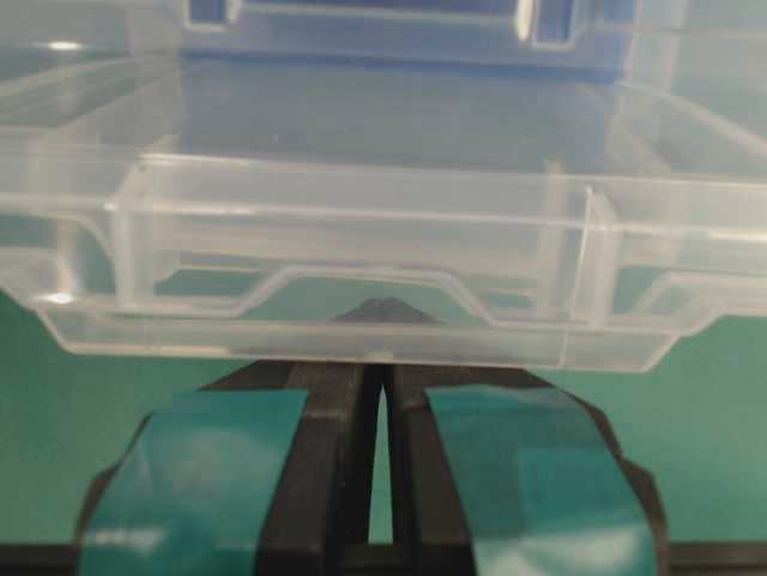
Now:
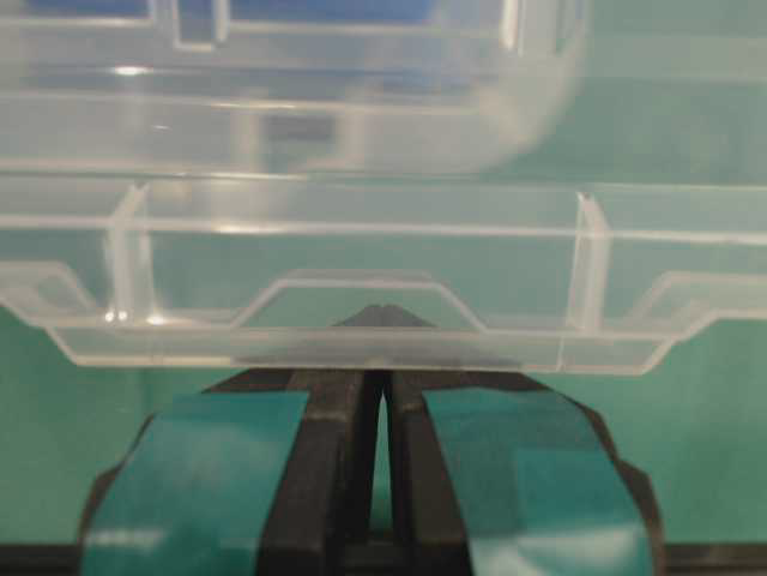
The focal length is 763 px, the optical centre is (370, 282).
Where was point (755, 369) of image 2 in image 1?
out of view
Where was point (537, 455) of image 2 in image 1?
on the gripper
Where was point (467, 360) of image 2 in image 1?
moved
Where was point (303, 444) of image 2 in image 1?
on the gripper
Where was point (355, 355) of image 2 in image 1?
moved
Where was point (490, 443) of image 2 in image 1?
on the gripper
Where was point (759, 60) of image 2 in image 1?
out of view
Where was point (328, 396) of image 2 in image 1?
on the gripper
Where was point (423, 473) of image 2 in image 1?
on the gripper
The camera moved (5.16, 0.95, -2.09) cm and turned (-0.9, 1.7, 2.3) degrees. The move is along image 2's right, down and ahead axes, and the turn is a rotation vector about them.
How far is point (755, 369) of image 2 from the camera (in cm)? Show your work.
Same point in image 1: out of view, so can't triangulate
Depth by eye ≈ 34.2 cm
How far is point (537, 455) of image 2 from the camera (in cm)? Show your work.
Same point in image 1: it moves with the camera, so can't triangulate
Depth by eye ≈ 7.8 cm
